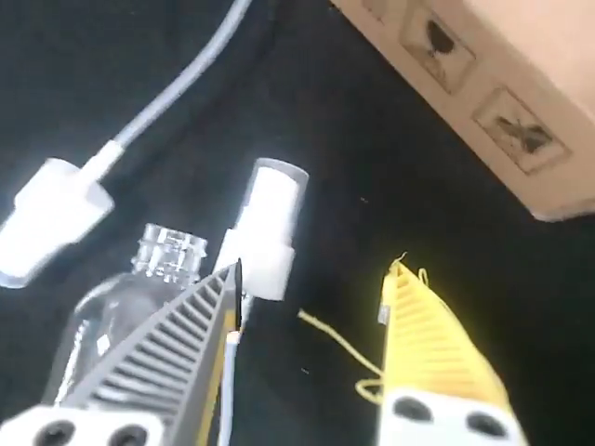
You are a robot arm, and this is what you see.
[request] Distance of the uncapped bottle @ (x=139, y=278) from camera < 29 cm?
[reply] Yes.
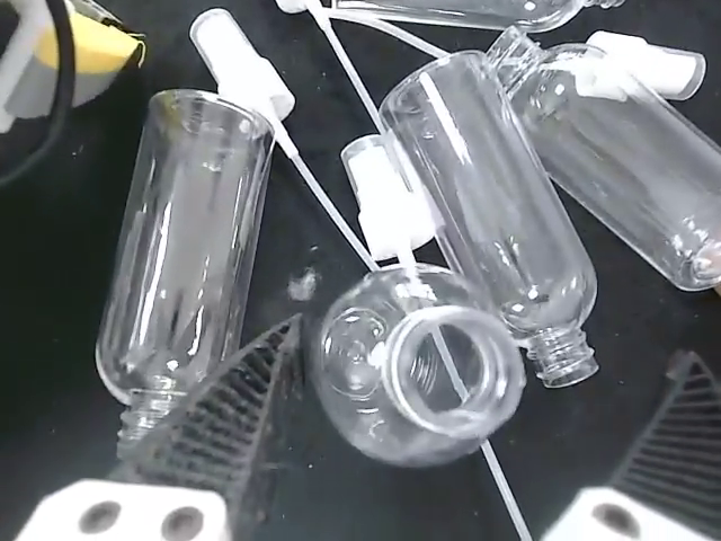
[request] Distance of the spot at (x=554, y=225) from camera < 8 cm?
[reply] No.
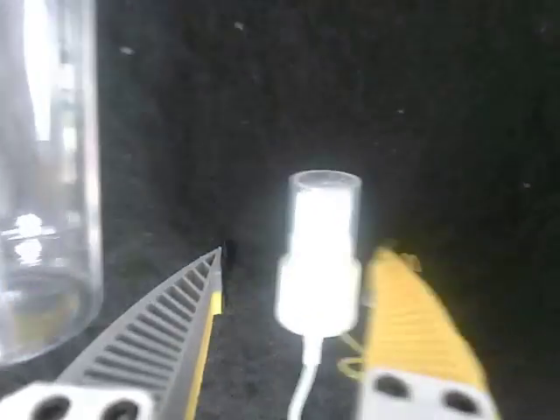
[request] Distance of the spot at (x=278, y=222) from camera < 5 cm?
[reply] No.
